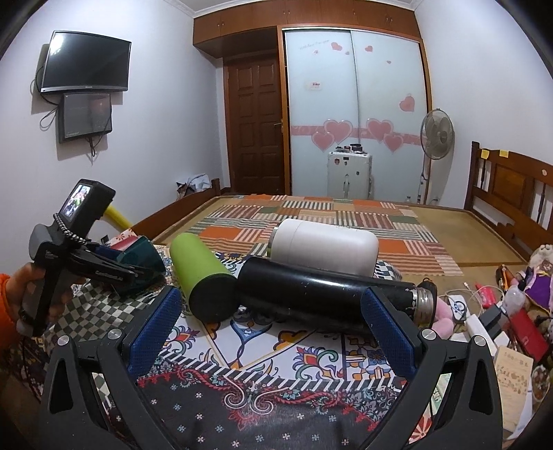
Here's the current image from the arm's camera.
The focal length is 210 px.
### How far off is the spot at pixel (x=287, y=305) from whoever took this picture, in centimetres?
20.2 centimetres

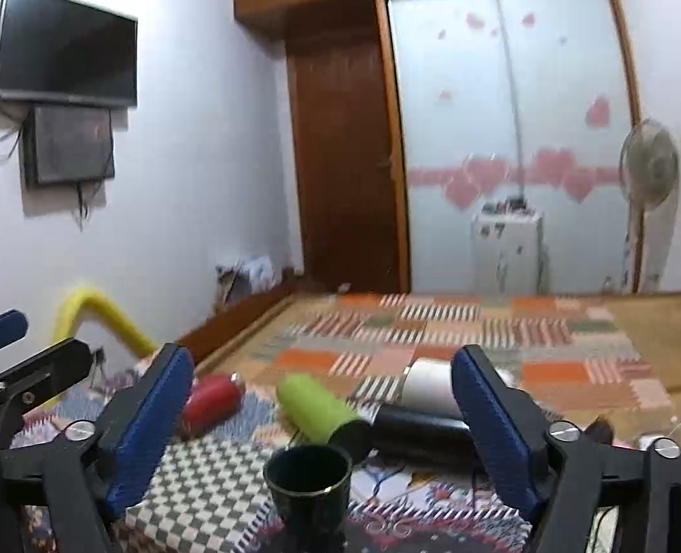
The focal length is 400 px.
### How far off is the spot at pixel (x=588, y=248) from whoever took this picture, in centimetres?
202.6 centimetres

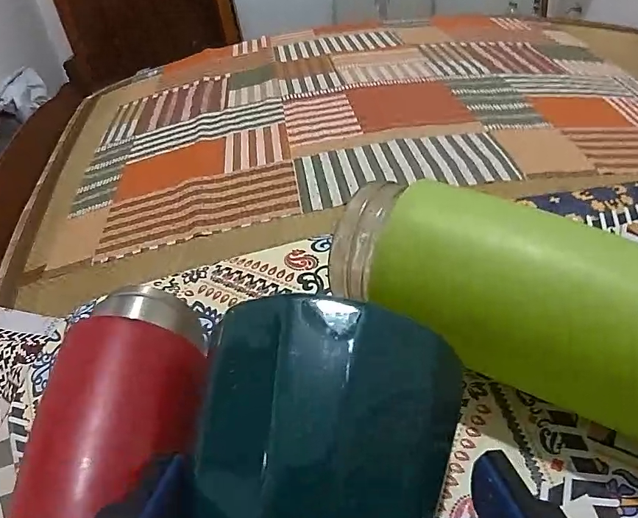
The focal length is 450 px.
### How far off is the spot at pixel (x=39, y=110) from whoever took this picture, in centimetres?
79.0 centimetres

